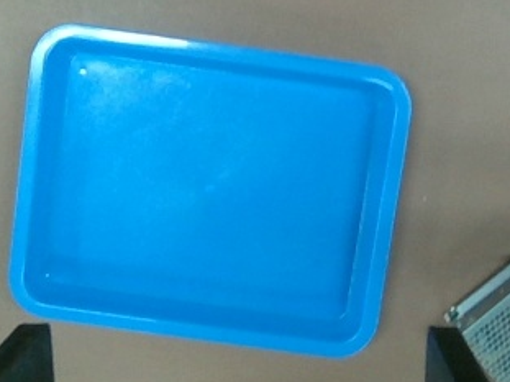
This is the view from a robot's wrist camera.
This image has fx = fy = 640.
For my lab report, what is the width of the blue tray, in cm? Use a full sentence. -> From the image, the width of the blue tray is estimated at 32.9 cm.
